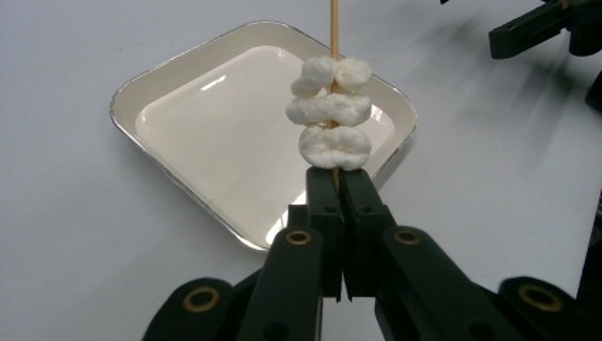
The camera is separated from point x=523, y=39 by 199 millimetres.
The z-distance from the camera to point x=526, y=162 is 219 millimetres.
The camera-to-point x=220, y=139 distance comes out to 191 millimetres.
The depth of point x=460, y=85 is 260 millimetres.
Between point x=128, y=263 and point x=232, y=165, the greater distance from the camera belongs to point x=232, y=165.
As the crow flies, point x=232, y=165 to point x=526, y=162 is 205 millimetres.
